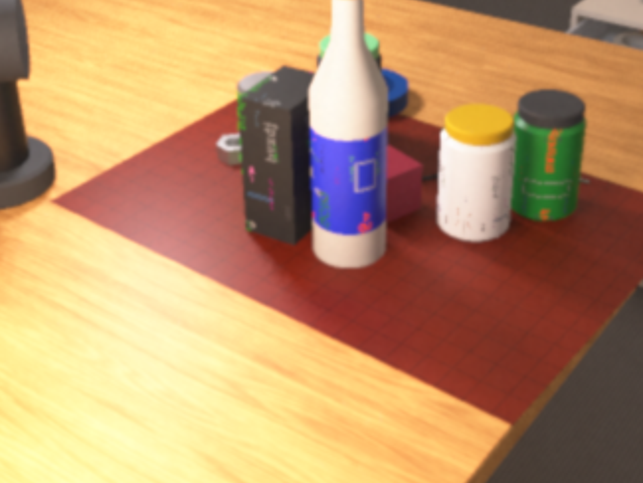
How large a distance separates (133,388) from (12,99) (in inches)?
16.21

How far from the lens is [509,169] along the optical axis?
3.667 ft

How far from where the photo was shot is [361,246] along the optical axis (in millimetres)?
1108

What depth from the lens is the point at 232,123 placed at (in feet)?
4.565

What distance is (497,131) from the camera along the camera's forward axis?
108.6cm

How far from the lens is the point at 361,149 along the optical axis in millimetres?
1045

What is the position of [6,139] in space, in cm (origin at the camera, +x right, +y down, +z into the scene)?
(-35.9, -11.7, 121.0)

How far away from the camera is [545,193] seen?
3.808ft

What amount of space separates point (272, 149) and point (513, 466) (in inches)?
40.37

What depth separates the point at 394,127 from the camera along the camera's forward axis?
4.507 feet

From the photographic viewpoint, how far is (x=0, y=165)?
122.2 centimetres

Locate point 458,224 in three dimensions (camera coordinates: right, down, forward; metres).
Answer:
(0.143, -0.019, 1.145)

